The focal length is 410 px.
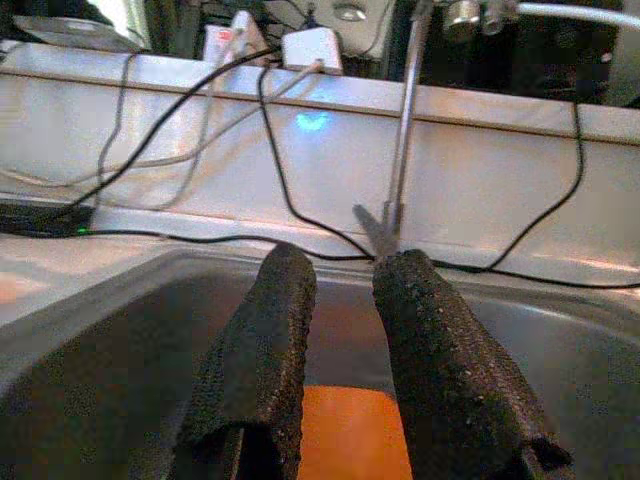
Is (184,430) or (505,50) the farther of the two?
(505,50)

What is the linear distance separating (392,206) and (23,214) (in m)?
0.45

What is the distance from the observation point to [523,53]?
513 millimetres

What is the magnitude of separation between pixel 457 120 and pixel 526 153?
0.352 feet

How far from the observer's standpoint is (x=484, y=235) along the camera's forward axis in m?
0.54

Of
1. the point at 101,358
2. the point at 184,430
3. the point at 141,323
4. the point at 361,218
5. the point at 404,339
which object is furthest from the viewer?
the point at 361,218

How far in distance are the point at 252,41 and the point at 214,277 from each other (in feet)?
0.97

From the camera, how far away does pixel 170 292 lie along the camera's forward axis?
38.1 centimetres

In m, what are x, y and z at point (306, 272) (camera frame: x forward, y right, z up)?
(0.090, -0.003, -0.008)

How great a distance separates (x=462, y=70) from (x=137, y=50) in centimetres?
42.3

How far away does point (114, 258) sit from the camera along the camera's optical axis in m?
0.43

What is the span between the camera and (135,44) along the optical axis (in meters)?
0.49

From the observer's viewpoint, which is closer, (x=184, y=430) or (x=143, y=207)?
(x=184, y=430)

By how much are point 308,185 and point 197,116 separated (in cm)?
16.6

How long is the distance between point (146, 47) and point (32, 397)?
17.53 inches

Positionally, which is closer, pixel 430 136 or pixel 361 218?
pixel 361 218

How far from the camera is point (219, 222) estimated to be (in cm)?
53.6

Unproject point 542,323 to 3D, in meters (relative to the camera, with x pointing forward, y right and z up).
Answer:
(0.432, 0.241, -0.096)

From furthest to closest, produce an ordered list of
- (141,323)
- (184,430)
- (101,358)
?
(141,323) > (101,358) > (184,430)

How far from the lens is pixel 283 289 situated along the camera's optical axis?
0.08m

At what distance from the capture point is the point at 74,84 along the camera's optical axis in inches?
20.34

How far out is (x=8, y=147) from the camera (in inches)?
20.92

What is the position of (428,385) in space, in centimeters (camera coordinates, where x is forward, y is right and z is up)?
(6.8, 1.8, -2.5)
